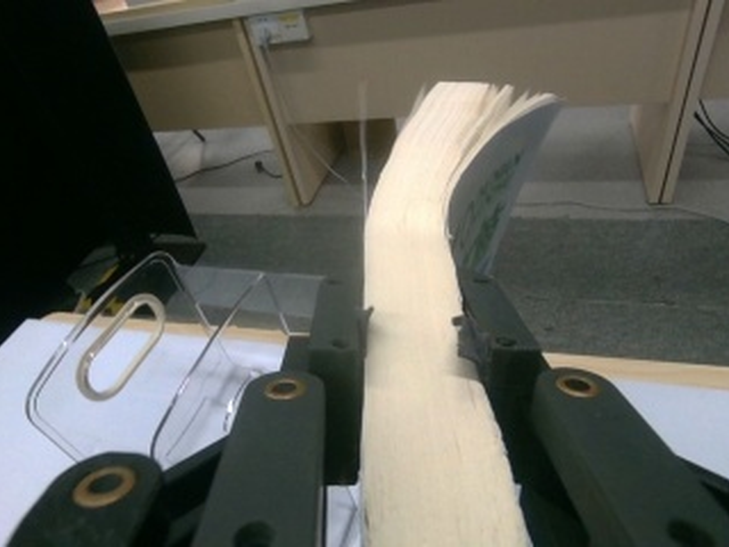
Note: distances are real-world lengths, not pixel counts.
point (648, 185) to point (142, 147) dist - 1.50 m
sensor-to-point (648, 185) distance - 1.52 m
farther one between point (370, 96) and point (440, 523) - point (370, 96)
point (695, 183) distance from lens - 1.53 m
depth to point (725, 320) - 1.16 m
distance camera to point (142, 147) - 1.37 m
